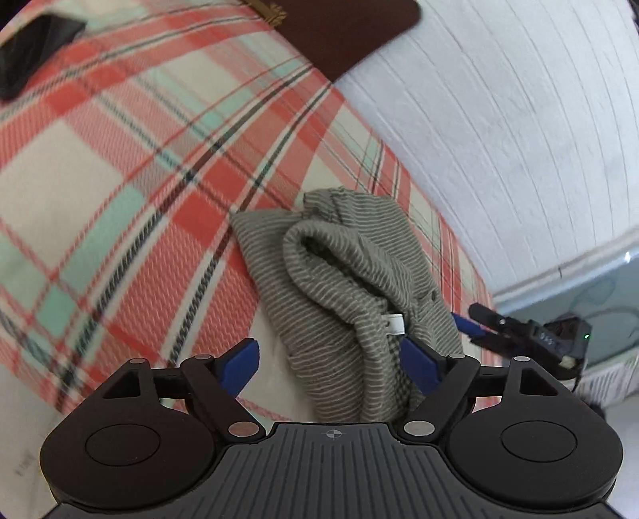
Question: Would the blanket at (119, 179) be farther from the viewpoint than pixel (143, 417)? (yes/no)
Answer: Yes.

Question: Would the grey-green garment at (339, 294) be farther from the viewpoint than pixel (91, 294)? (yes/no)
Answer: Yes.

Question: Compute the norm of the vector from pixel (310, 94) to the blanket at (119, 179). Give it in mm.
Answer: 350 mm.

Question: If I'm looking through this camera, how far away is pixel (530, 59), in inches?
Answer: 15.1 in.

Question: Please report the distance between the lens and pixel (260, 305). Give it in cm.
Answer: 20.9 cm.

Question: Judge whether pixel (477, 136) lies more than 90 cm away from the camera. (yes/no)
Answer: No.

